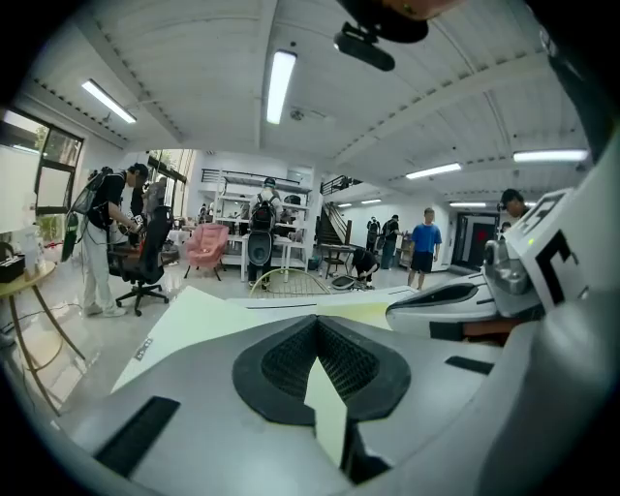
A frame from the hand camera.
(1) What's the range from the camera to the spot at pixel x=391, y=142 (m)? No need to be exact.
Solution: Relative to the camera, the spot at pixel x=391, y=142 sits at a depth of 2.2m.
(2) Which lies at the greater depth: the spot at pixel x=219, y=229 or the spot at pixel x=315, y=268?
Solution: In this photo, of the spot at pixel x=219, y=229 and the spot at pixel x=315, y=268, the more distant one is the spot at pixel x=315, y=268.
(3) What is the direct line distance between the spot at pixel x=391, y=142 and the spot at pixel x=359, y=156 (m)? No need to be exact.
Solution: The Euclidean distance from the spot at pixel x=391, y=142 to the spot at pixel x=359, y=156 measures 0.9m.
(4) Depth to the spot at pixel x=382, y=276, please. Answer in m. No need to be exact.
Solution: From the lens, the spot at pixel x=382, y=276 is about 3.6m away.
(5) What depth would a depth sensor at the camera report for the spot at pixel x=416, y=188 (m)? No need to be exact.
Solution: The distance between the camera and the spot at pixel x=416, y=188 comes out to 4.0m.
